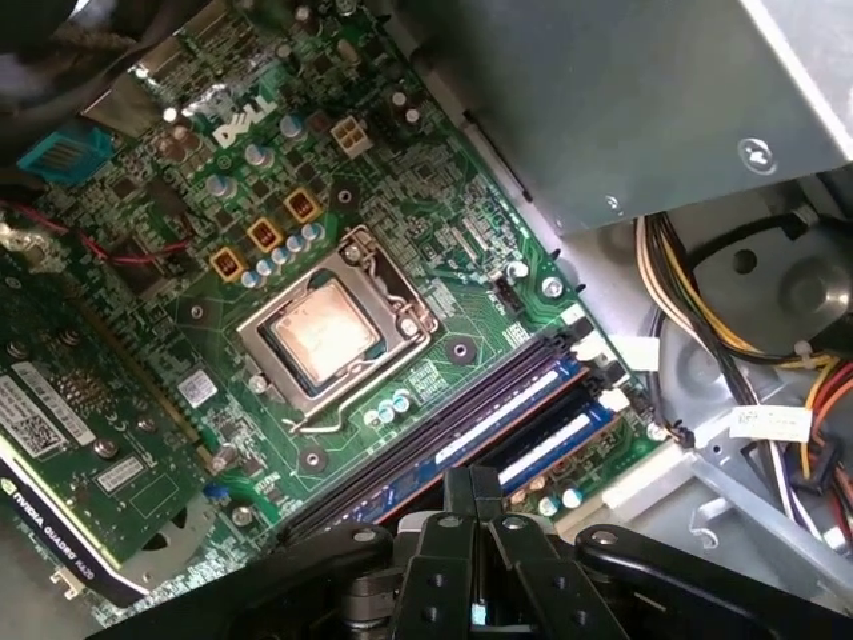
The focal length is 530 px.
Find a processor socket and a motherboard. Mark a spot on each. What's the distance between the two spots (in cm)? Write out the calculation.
Processor socket: at (351, 320), depth ≈ 20.3 cm
Motherboard: at (315, 294), depth ≈ 20.2 cm
Gap across the image ≈ 1.7 cm
Depth gap = 20.3 − 20.2 = 0.1 cm
Total distance = √(gap across the image² + depth gap²) = √(1.7² + 0.1²) = 1.7 cm
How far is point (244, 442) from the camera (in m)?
0.21
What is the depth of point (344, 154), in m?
0.20
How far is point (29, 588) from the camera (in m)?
0.21
